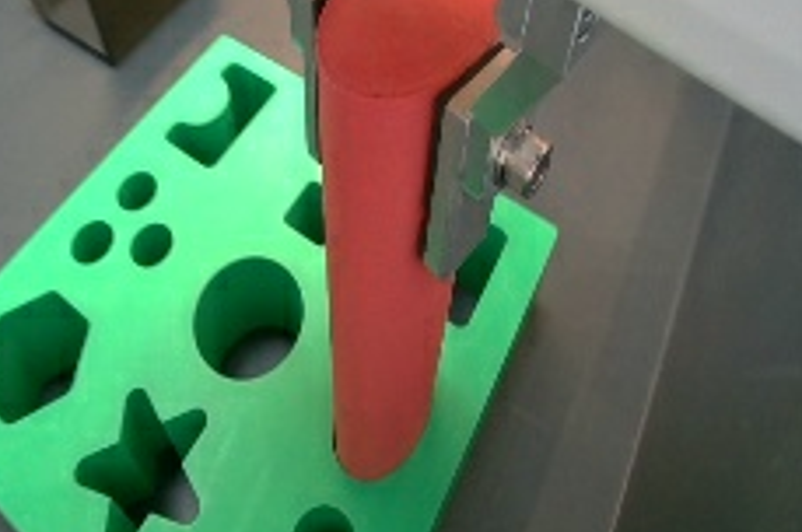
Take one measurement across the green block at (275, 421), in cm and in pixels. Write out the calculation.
True size ≈ 23.0 cm
Edges: (8, 266), (438, 516)
Apparent size = sqrt((438 - 8)^2 + (516 - 266)^2) = 497 px
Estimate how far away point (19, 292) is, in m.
0.270
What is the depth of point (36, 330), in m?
0.281
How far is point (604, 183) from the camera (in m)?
0.366
